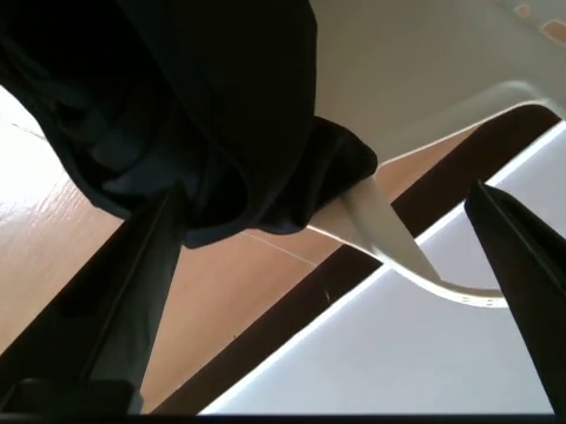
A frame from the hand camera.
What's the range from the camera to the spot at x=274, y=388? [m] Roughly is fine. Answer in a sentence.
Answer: From the lens, the spot at x=274, y=388 is about 0.78 metres away.
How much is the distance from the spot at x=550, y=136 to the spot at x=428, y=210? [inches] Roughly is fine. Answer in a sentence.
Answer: The actual distance between the spot at x=550, y=136 and the spot at x=428, y=210 is close to 8 inches.
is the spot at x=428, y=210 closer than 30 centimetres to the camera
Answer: No.
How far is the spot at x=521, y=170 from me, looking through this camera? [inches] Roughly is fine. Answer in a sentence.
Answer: Along the camera's viewing axis, the spot at x=521, y=170 is 22 inches out.
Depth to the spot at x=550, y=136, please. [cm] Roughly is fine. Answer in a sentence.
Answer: From where the picture was taken, the spot at x=550, y=136 is about 55 centimetres away.
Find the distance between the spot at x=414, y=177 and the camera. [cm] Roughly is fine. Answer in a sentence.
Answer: The z-distance from the camera to the spot at x=414, y=177 is 66 centimetres.
